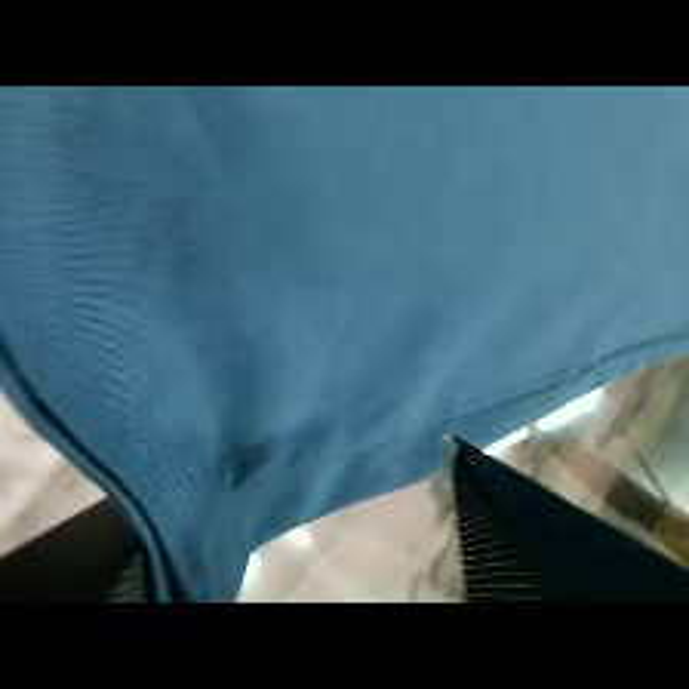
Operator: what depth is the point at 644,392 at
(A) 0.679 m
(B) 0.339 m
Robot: (B) 0.339 m
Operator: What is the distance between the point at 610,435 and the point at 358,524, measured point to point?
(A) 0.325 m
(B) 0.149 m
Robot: (B) 0.149 m
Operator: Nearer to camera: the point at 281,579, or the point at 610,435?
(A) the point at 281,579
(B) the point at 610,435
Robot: (A) the point at 281,579
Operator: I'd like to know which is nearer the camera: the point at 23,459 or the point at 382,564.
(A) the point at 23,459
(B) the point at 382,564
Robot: (A) the point at 23,459
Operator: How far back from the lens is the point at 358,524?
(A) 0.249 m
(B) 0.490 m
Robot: (A) 0.249 m
